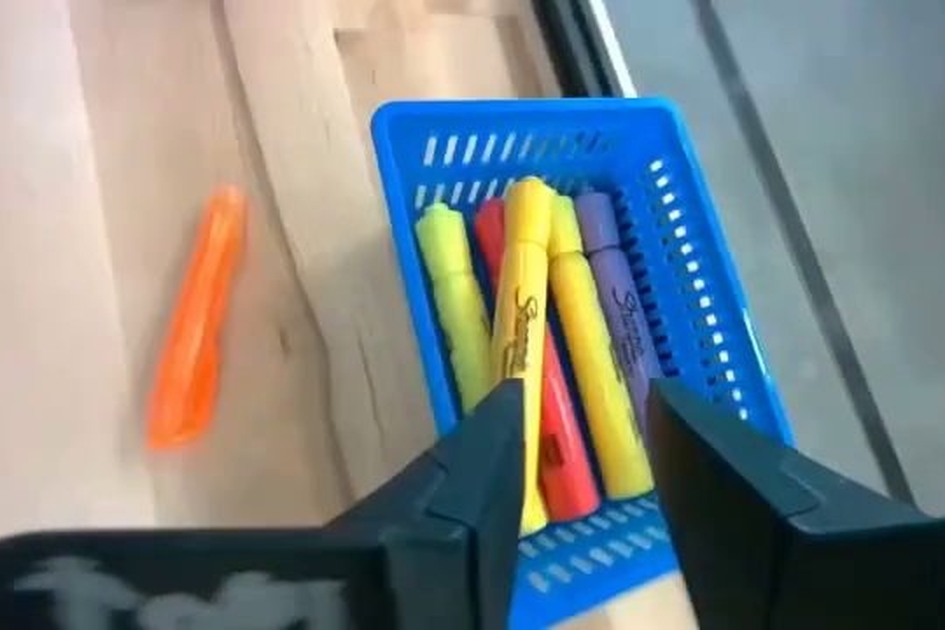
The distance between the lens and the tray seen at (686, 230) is 0.209 m.
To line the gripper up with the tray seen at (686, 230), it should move 0.042 m to the right and 0.010 m up.
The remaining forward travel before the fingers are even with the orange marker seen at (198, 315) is 0.070 m.
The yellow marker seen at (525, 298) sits 0.086 m from the gripper's fingertips.
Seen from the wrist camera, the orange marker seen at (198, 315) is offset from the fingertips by 0.119 m to the left.
